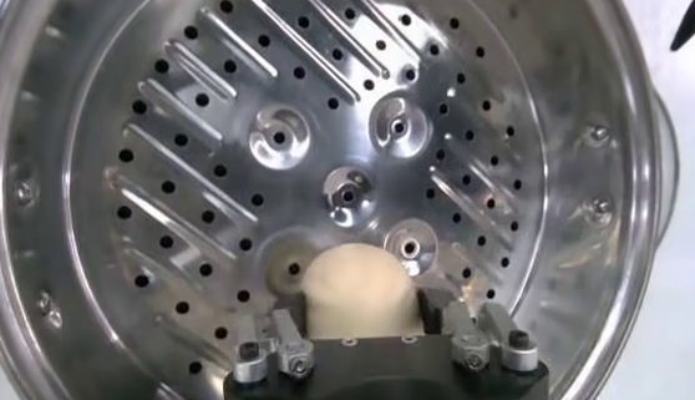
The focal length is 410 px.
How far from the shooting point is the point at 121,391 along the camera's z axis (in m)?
0.18

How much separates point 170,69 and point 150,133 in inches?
1.34

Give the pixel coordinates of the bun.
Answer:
(359, 292)

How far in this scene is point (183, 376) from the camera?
0.21 meters

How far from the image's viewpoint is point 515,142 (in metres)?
0.27

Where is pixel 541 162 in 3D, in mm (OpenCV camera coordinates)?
(127, -24, 270)

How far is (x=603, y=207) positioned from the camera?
23.5cm

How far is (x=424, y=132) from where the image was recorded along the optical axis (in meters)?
0.25

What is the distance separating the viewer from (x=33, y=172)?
0.496ft

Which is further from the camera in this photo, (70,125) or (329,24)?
(329,24)

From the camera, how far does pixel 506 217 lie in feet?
0.90

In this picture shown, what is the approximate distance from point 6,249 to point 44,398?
0.05 m

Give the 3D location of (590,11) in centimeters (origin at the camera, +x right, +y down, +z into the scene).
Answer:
(12.1, -9.3, 20.5)

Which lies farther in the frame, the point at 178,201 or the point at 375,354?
the point at 178,201

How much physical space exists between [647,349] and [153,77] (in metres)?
0.61

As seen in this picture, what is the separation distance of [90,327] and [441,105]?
22.2 centimetres

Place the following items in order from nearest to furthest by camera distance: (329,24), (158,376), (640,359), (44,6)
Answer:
(44,6) → (158,376) → (329,24) → (640,359)

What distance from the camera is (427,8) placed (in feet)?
0.81

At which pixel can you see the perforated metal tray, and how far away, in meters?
[253,132], 0.221 meters
